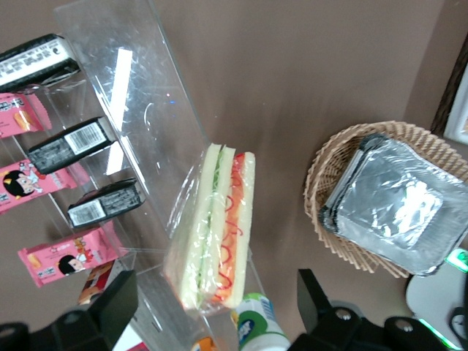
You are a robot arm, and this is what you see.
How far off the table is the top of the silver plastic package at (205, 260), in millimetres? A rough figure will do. Around 256 millimetres
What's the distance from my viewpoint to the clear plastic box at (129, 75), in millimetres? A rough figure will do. Around 252 millimetres
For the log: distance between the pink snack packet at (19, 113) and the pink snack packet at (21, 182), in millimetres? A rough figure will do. Around 81 millimetres
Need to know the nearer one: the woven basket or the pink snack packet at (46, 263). The pink snack packet
